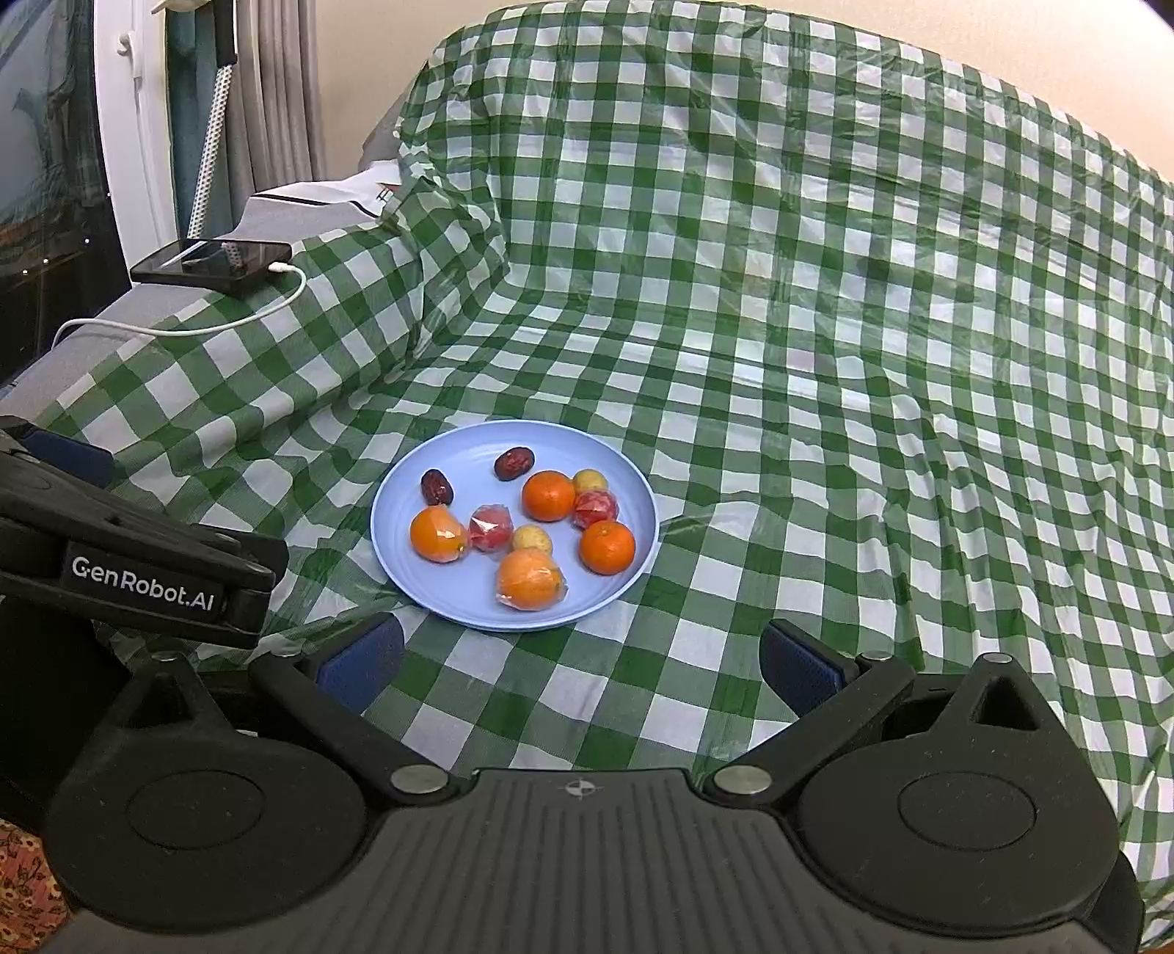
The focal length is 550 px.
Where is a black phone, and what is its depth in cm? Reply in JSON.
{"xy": [230, 266], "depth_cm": 34.9}
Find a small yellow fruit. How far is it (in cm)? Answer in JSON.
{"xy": [588, 478], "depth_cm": 40.2}
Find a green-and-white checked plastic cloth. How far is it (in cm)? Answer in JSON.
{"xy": [853, 293], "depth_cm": 57.3}
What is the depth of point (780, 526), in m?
0.400
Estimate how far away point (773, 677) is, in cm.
12.2
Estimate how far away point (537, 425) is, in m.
0.441
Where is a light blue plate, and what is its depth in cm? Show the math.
Pixel: (458, 591)
Endpoints: (371, 526), (657, 526)
Apparent size = 657 - 371 = 286 px
Actual size ≈ 19.4 cm
Distance from the camera = focal length · actual size / apparent size = 550 · 19.4 / 286 = 37.3 cm
